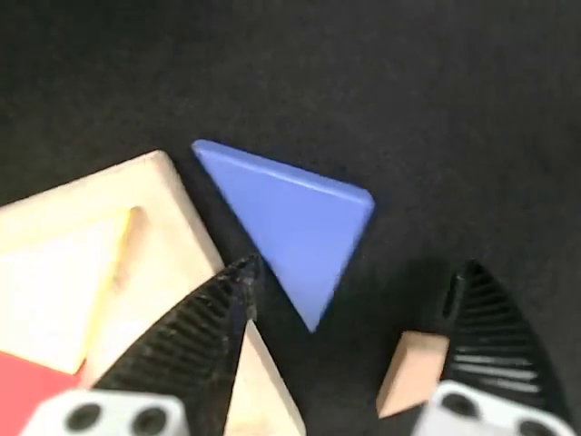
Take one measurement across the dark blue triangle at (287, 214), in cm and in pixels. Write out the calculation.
Real size ≈ 3.1 cm
Edge pixels: (251, 238), (339, 181)
Apparent size = sqrt((339 - 251)^2 + (238 - 181)^2) = 105 px
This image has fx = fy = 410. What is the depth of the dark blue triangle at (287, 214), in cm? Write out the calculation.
Distance = focal length * real size / apparent size = 410 * 3.1 / 105 = 12.1 cm
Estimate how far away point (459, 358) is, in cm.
8.6
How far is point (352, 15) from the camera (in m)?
0.100
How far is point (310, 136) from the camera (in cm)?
11.3
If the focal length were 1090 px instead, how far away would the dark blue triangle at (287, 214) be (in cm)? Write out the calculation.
Distance = focal length * real size / apparent size = 1090 * 3.1 / 105 = 32.2 cm
